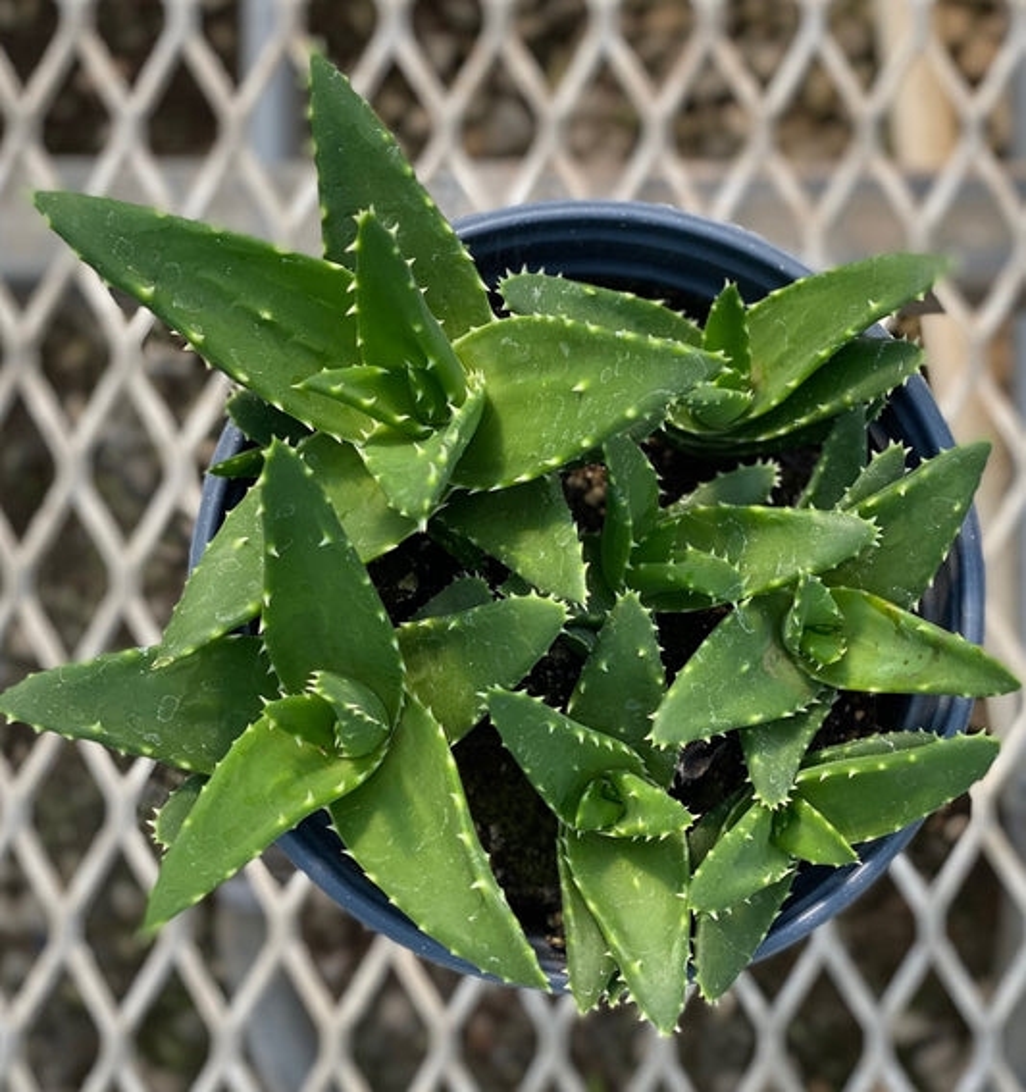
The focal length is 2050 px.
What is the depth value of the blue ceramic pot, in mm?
About 419 millimeters.
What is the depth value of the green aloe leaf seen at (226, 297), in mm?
About 356 millimeters.
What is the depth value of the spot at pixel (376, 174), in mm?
About 357 millimeters.
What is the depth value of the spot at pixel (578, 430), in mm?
About 347 millimeters.
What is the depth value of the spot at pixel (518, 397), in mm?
About 360 millimeters.
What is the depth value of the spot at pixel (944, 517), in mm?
About 374 millimeters.
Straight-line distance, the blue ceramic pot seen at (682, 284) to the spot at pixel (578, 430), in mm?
About 83 millimeters.
